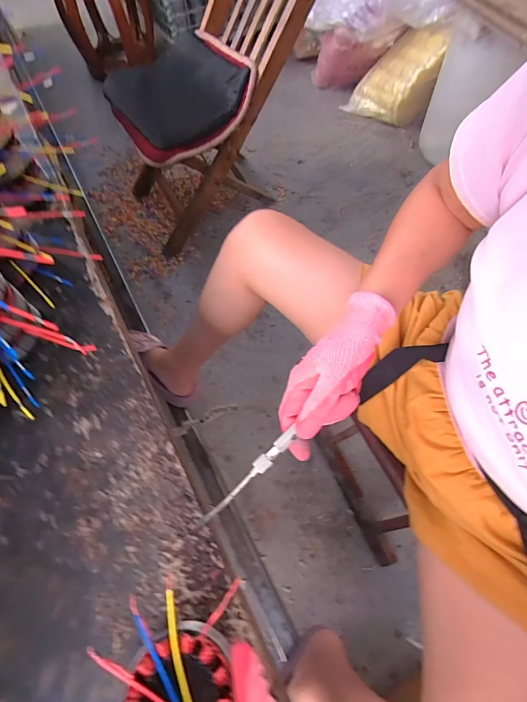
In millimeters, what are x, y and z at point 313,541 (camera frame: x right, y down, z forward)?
(117, 442, 832)

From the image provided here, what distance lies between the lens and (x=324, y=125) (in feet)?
4.441

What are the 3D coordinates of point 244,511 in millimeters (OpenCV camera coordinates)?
(-46, 384, 857)

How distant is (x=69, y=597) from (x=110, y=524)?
0.067 meters

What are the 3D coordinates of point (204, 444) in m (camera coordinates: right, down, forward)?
(-0.153, 0.244, 0.940)

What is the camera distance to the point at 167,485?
37.0 cm

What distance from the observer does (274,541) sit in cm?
83.5

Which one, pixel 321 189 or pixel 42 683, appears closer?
pixel 42 683

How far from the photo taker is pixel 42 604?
0.331 meters

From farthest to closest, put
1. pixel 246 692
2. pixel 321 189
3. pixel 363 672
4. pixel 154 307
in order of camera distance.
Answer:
pixel 321 189, pixel 154 307, pixel 363 672, pixel 246 692

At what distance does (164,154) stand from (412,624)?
1174mm

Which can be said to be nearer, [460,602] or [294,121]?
[460,602]

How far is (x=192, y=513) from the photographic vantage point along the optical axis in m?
0.357

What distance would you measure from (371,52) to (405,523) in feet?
4.873

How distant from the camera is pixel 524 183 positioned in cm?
22.9

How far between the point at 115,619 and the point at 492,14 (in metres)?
1.261

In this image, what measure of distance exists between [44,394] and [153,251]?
2.769ft

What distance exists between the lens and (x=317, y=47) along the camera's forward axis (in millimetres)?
1459

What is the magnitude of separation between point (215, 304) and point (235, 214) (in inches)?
27.82

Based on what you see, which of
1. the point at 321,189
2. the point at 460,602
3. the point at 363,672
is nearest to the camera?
the point at 460,602

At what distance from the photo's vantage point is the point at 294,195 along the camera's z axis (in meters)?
1.246

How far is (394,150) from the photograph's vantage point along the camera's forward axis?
1.281 metres

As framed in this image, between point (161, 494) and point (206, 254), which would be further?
point (206, 254)
